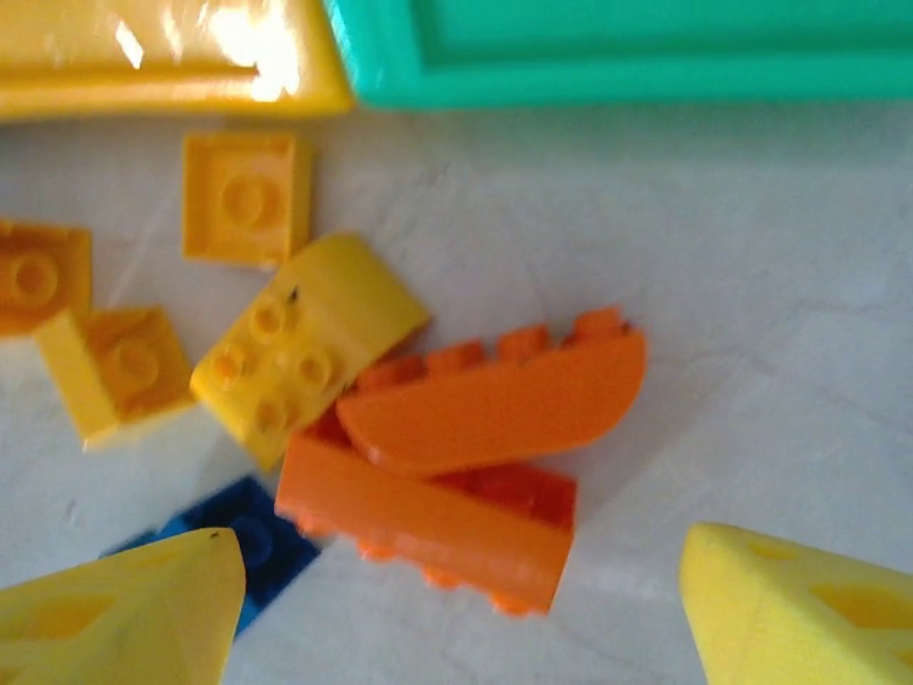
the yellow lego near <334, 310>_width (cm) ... 2.9
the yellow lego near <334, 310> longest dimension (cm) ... 5.7
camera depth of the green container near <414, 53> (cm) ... 9.8
